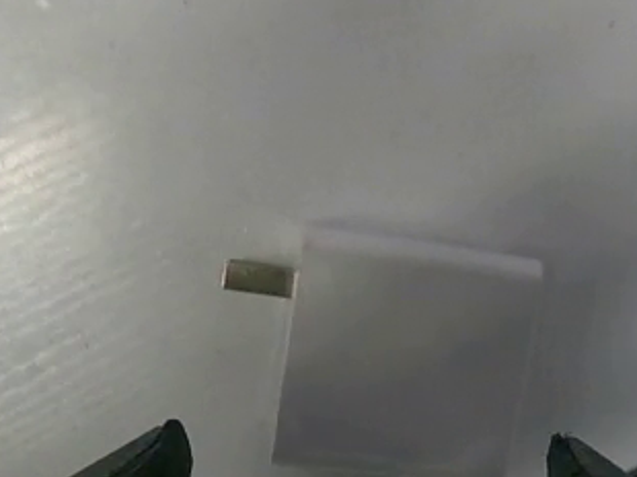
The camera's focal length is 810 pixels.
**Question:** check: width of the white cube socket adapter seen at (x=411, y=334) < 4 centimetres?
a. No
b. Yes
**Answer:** a. No

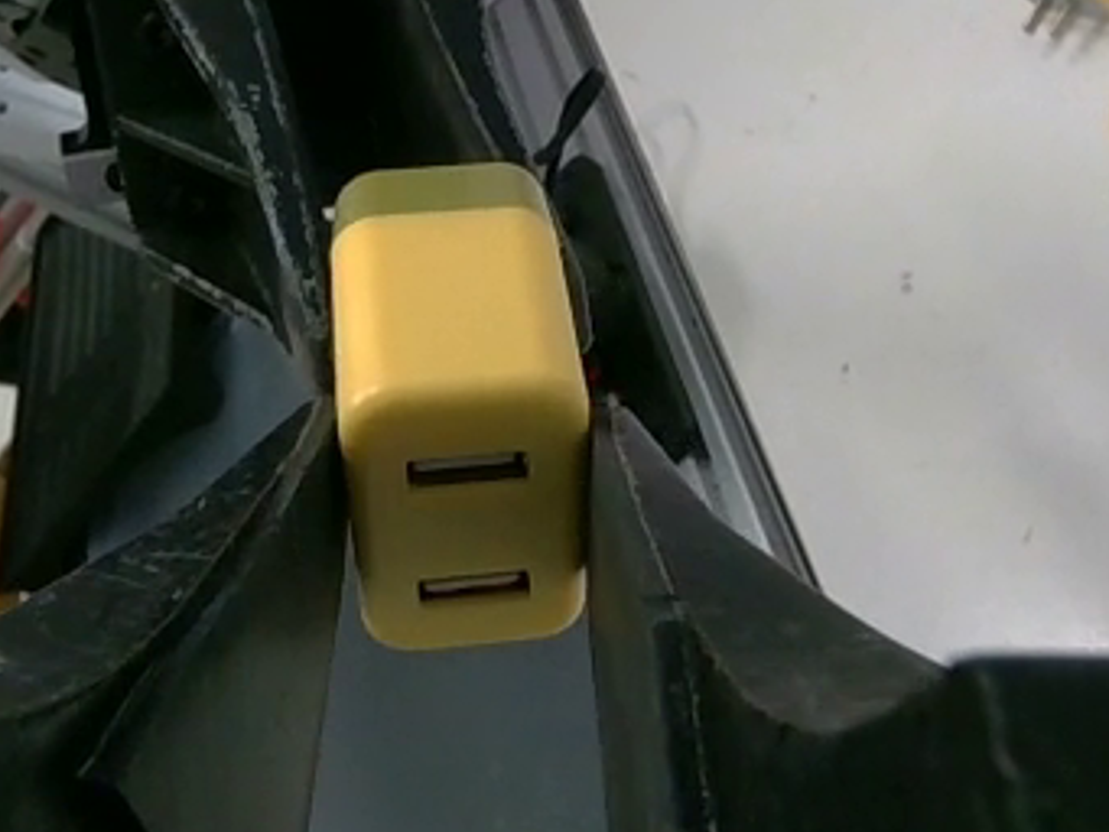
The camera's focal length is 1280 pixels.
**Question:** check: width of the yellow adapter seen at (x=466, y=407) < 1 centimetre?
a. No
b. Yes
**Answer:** a. No

